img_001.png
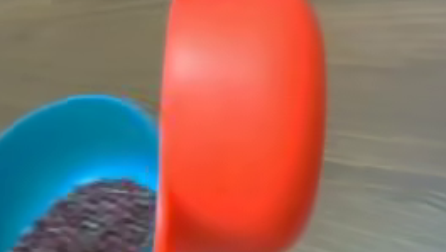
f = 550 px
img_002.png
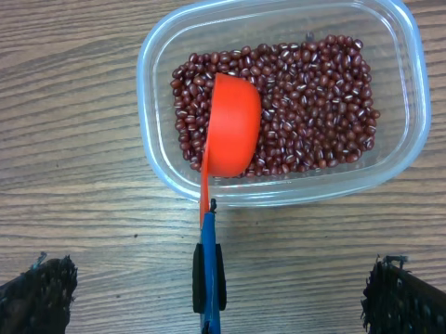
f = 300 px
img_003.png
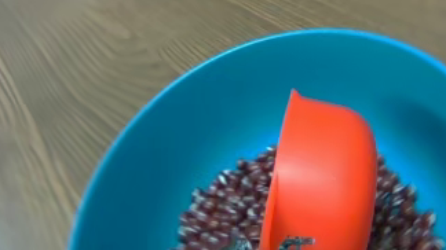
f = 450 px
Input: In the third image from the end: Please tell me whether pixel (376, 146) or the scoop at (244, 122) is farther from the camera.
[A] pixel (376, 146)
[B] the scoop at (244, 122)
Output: A
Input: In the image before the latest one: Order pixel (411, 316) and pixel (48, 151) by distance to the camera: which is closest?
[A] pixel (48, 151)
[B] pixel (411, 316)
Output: B
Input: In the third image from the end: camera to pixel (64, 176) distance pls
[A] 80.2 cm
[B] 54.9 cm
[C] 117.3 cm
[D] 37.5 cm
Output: D
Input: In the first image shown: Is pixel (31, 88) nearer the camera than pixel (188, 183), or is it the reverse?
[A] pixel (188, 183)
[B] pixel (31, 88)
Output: A
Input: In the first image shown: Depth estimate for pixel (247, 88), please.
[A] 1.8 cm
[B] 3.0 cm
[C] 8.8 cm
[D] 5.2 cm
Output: C
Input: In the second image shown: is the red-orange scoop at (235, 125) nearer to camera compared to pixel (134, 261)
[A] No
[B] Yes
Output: B
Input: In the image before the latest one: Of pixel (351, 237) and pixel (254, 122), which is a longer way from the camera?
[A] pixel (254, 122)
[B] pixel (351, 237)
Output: B
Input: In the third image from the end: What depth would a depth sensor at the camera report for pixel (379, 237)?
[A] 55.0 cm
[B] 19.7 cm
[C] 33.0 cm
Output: C
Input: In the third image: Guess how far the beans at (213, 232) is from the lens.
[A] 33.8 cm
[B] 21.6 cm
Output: B
